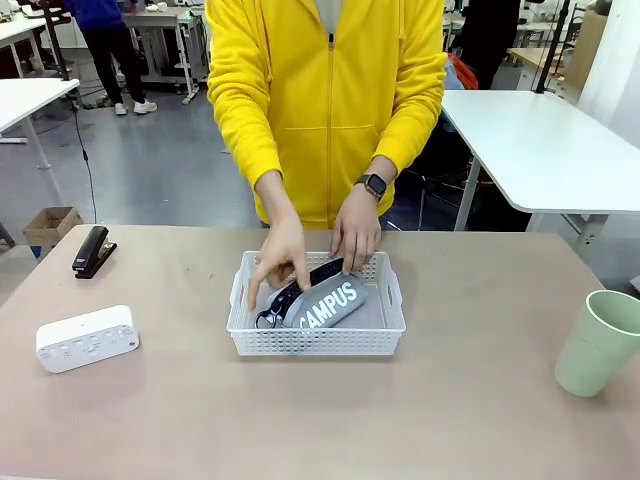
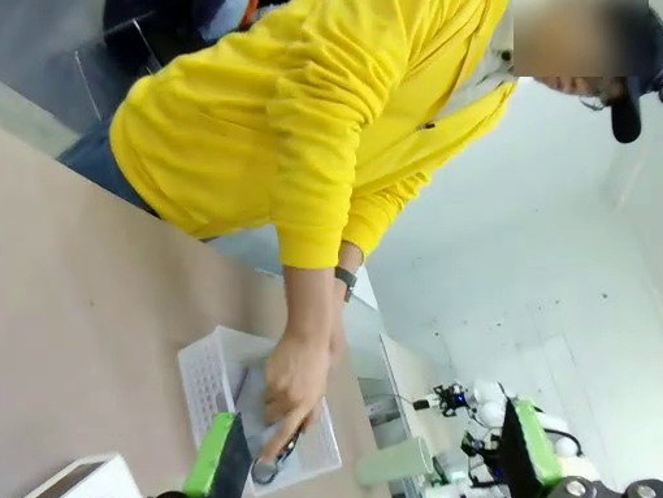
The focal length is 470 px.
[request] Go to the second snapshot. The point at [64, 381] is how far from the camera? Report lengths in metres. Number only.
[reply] 0.40
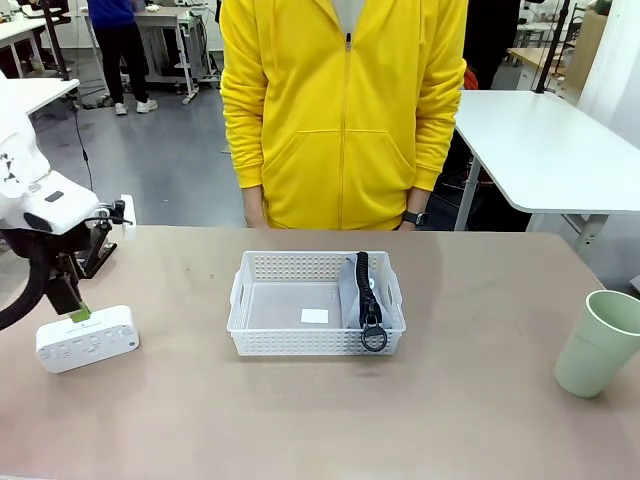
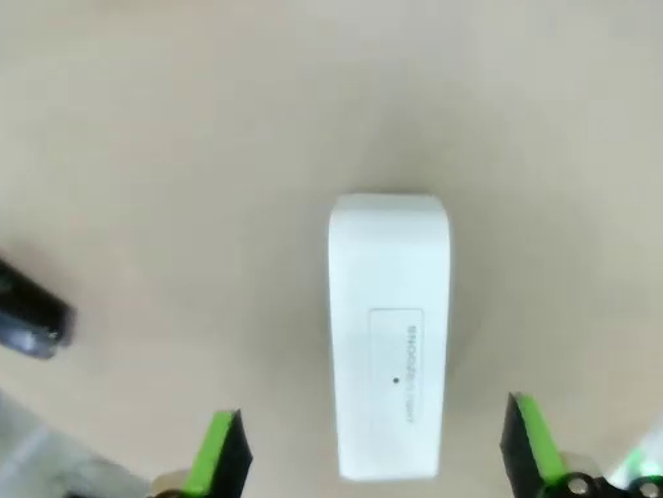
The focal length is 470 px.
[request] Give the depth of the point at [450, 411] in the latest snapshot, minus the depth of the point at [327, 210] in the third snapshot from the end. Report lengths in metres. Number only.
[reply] -0.27
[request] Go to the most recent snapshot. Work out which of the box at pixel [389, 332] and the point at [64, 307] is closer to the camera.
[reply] box at pixel [389, 332]
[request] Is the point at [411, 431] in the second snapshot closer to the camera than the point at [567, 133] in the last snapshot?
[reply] No.
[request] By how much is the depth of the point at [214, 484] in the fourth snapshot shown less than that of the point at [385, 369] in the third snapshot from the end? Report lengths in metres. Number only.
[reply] 1.84
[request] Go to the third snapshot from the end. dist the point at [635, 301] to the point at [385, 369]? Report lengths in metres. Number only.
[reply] 2.18
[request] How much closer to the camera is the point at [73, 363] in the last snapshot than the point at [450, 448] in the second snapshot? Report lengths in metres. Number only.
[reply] 2.04
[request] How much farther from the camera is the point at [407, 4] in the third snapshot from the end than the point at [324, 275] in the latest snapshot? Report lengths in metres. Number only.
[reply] 0.27
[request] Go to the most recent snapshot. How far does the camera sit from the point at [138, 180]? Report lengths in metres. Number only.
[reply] 0.26
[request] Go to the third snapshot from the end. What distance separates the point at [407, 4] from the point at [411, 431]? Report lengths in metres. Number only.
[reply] 1.67
